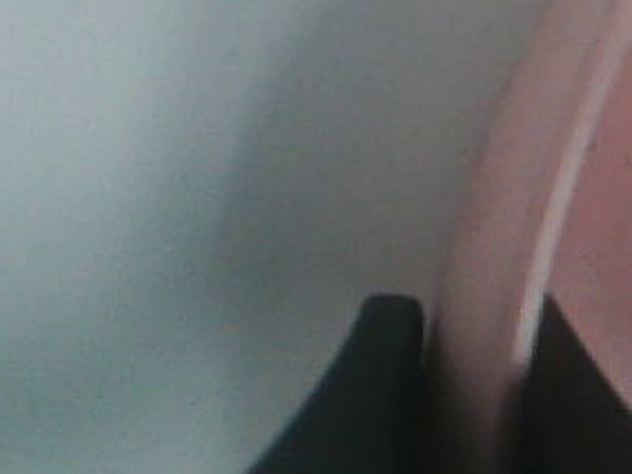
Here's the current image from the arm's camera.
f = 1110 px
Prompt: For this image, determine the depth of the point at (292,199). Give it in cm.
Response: Approximately 13.3 centimetres.

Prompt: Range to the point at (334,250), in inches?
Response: Approximately 5.4 inches.

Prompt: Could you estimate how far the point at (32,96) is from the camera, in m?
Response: Approximately 0.124 metres.

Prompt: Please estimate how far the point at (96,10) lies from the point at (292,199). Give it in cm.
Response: Approximately 3.1 centimetres.

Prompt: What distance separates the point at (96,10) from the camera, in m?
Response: Approximately 0.124 metres.

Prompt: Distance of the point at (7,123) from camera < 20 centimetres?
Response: Yes.

